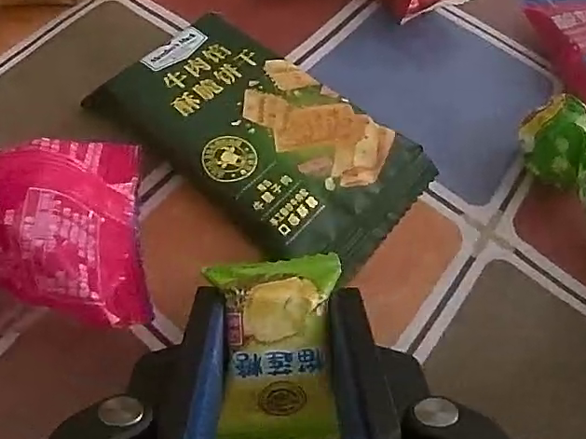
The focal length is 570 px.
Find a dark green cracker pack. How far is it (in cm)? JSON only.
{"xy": [275, 142], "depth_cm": 14.6}
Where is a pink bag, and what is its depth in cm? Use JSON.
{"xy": [23, 235], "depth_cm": 10.4}
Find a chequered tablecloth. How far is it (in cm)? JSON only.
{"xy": [470, 104], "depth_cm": 17.1}
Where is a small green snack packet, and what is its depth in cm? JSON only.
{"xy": [279, 365], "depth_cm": 11.1}
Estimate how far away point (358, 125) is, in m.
0.150
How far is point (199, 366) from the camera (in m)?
0.093
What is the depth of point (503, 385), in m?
0.120
